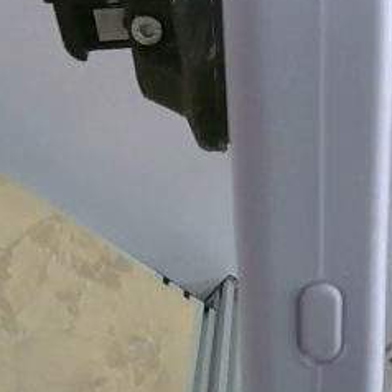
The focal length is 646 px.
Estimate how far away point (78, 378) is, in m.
0.530
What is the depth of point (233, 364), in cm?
70.1
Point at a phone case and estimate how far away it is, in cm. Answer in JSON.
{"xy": [307, 186], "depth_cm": 5.5}
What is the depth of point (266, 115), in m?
0.053
